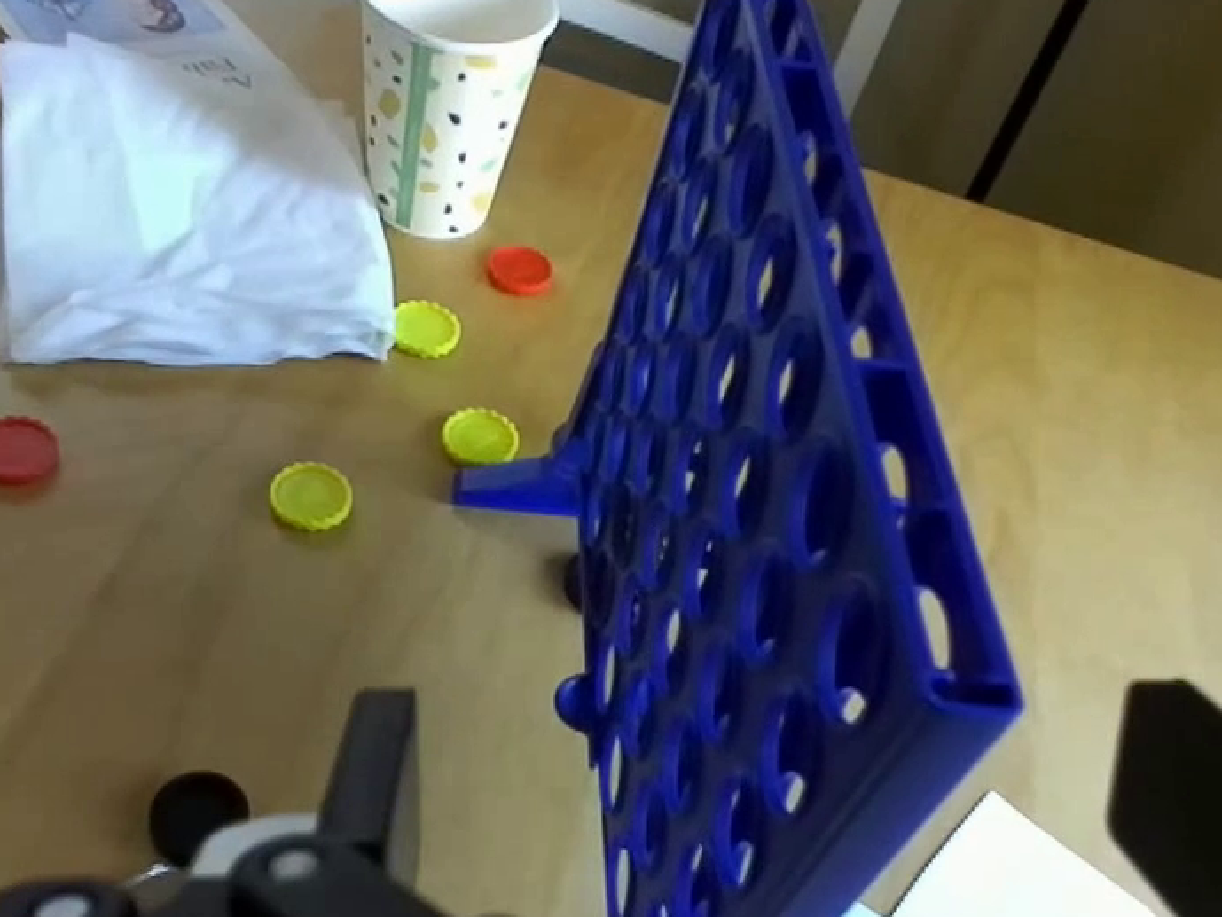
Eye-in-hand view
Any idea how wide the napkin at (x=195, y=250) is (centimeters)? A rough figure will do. 16 cm
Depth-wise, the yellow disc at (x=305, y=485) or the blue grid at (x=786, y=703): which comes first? the blue grid
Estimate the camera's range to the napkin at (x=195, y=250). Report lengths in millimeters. 588 mm
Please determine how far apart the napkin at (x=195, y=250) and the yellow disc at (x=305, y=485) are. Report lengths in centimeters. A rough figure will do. 14 cm
